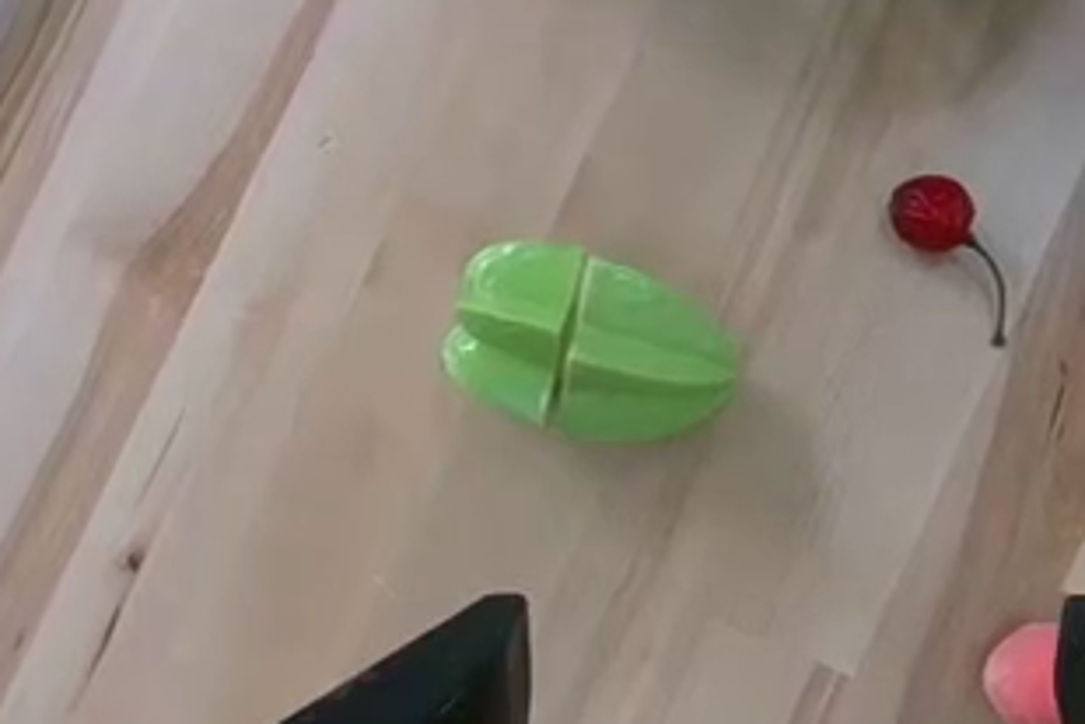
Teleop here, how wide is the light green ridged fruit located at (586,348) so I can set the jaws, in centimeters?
Something like 4.5 centimeters.
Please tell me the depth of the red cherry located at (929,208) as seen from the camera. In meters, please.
Roughly 0.316 meters from the viewpoint.
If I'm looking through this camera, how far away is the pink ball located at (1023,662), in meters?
0.307 meters from the camera.
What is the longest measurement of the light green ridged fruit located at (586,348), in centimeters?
Approximately 7.5 centimeters.
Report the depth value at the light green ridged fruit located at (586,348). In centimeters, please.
Its depth is about 29.0 centimeters.
